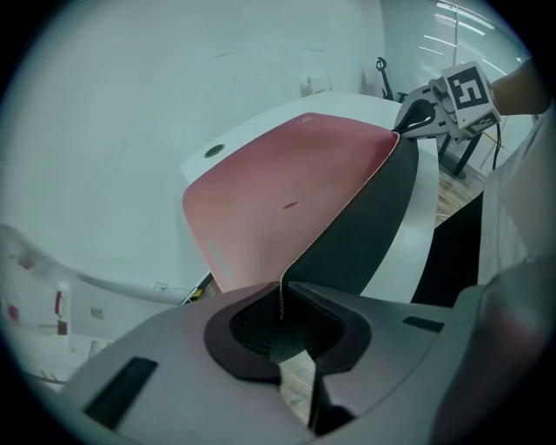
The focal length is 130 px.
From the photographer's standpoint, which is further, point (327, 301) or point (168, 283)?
point (168, 283)

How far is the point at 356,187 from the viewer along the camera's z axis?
0.15m

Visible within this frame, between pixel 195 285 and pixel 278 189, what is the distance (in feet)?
3.22

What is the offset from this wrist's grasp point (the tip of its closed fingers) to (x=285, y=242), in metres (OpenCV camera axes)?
(-0.002, -0.030, 0.028)

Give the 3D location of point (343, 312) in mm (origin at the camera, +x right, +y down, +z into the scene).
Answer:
(36, 51, 60)

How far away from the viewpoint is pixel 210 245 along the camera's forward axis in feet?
0.52

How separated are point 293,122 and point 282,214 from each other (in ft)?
1.01

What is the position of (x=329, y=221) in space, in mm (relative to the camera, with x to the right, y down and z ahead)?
(57, 0, 142)

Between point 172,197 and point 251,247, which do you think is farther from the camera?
point 172,197

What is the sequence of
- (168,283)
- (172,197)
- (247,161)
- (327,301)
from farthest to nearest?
1. (168,283)
2. (172,197)
3. (247,161)
4. (327,301)

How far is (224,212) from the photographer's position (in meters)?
0.18

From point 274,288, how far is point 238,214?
0.372 ft

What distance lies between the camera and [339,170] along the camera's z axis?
0.17m

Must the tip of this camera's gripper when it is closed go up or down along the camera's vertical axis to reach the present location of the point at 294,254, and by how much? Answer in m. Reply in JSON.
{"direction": "up", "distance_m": 0.020}

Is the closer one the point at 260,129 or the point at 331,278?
the point at 331,278

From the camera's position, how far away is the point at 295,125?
29.4 centimetres

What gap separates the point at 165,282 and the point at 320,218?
92.1 cm

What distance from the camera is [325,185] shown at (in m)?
0.17

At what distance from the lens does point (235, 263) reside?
138 mm

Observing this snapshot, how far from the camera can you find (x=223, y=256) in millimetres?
146

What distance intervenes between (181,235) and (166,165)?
1.127 ft

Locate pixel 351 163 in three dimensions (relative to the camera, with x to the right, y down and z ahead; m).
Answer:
(0.110, -0.088, 0.176)

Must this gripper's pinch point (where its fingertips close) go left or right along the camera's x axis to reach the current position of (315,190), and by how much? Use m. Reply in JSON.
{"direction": "right", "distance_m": 0.039}

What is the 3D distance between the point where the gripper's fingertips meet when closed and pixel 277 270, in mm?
23

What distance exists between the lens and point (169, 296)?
649 millimetres

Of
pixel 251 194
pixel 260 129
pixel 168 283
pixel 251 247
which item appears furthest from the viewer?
pixel 168 283

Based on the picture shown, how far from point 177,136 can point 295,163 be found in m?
0.51
